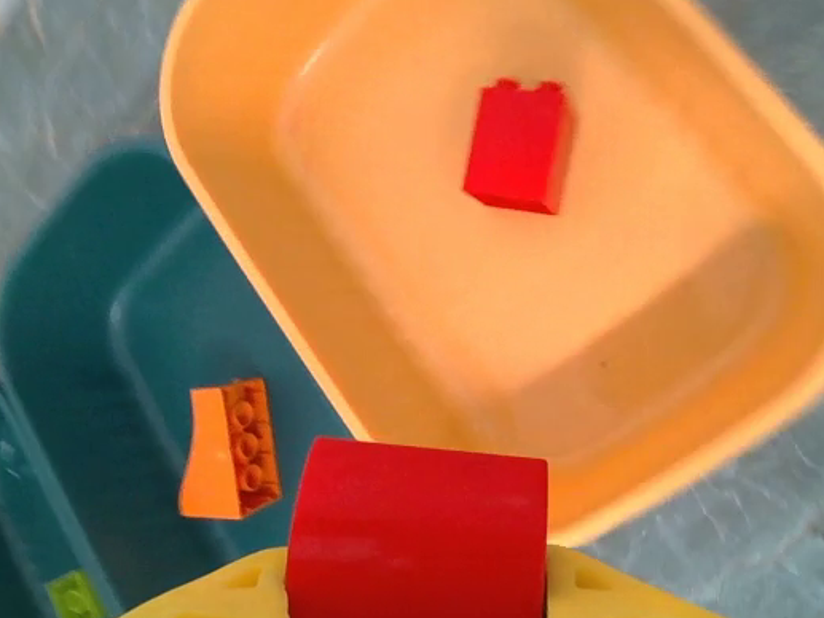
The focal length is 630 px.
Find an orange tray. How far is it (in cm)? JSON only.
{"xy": [802, 182], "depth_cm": 17.1}
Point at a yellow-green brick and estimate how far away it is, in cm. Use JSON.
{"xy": [74, 596], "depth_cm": 36.6}
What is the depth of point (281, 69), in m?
0.28
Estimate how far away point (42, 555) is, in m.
0.41
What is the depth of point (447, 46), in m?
0.26
